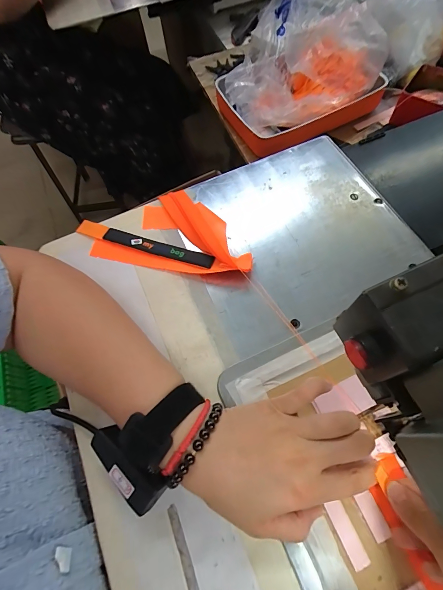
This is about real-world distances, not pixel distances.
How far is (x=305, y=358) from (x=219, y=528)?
160mm

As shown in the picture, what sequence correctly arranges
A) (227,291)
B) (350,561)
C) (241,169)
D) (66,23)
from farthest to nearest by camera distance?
(66,23)
(241,169)
(227,291)
(350,561)

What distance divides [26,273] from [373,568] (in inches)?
14.53

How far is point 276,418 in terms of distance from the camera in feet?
0.798

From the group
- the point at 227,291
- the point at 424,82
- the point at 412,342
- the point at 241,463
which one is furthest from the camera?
the point at 424,82

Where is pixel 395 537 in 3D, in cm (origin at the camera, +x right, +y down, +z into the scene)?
(13.1, 18.3, 24.1)

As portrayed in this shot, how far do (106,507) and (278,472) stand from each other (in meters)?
0.157

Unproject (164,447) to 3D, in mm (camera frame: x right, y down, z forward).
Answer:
(-39, 106, 221)

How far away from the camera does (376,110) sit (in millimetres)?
574

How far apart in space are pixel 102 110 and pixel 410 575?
1065 mm

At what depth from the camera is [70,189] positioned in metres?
1.446

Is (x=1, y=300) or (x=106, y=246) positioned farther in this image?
(x=106, y=246)

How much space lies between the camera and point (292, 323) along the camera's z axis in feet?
1.076

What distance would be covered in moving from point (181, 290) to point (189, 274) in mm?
20

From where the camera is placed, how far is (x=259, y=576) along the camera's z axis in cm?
24.8

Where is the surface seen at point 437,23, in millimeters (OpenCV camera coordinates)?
(392, -492, 547)

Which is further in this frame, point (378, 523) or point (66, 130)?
point (66, 130)

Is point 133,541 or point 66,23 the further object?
point 66,23

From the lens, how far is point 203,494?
0.735 ft

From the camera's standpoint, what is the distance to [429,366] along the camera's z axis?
13.5 cm

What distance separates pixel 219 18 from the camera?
0.859 metres

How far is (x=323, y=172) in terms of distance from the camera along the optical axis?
15.98 inches

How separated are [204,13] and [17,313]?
99.1 cm
